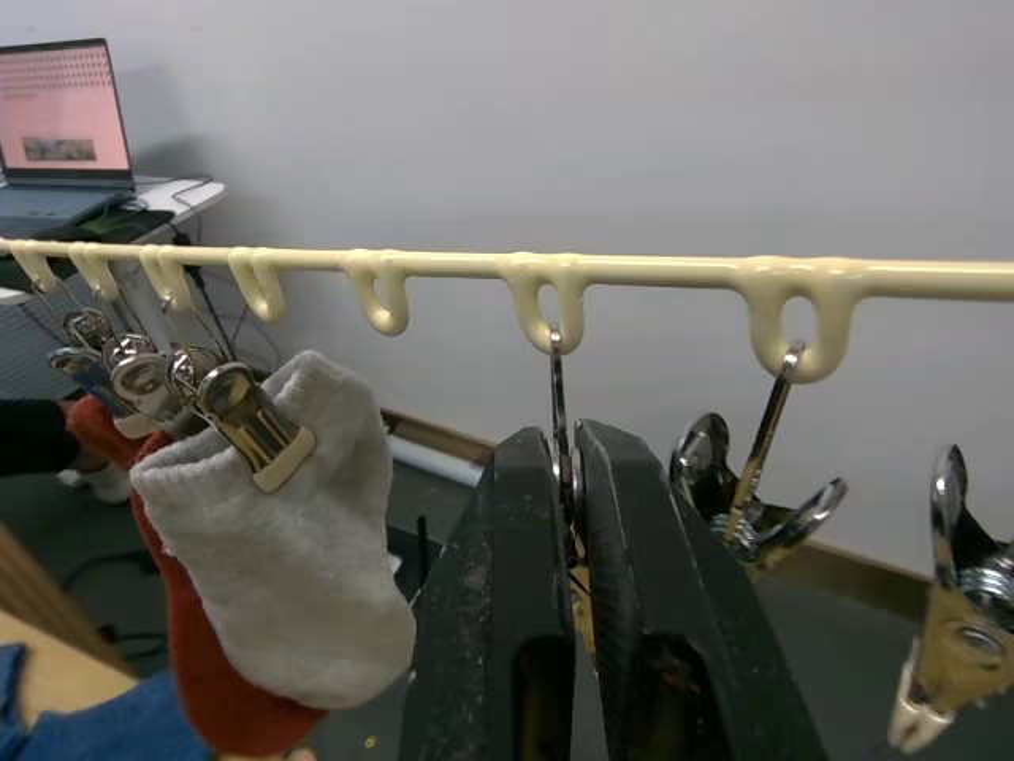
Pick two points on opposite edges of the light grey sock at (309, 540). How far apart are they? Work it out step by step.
Actual size ~ 6.4 cm
Edges: (203, 603), (386, 496)
Size in pixels = sqrt((386 - 203)**2 + (603 - 496)**2) = 212 px
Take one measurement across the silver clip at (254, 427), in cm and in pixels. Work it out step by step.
Actual size ~ 3.4 cm
Edges: (205, 376), (295, 470)
Size in pixels = sqrt((295 - 205)**2 + (470 - 376)**2) = 130 px
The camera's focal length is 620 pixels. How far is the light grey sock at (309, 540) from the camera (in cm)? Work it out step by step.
Distance from the camera = focal length * actual size / size in pixels = 620 * 6.4 / 212 = 18.7 cm
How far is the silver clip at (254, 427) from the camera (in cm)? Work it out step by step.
Distance from the camera = focal length * actual size / size in pixels = 620 * 3.4 / 130 = 16.2 cm
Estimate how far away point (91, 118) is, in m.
0.987
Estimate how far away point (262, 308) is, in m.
0.153
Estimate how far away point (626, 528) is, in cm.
7.1
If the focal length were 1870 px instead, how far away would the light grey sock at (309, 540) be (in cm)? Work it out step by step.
Distance from the camera = focal length * actual size / size in pixels = 1870 * 6.4 / 212 = 56.5 cm
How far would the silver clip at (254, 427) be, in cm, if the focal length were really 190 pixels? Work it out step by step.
Distance from the camera = focal length * actual size / size in pixels = 190 * 3.4 / 130 = 5.0 cm
